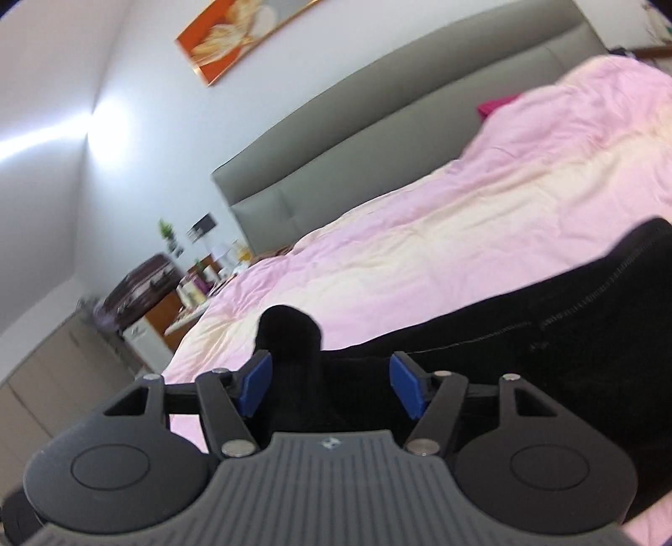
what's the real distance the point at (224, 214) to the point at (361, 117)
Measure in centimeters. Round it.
94 centimetres
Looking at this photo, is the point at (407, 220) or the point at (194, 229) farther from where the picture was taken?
the point at (194, 229)
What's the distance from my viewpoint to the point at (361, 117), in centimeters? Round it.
109 centimetres
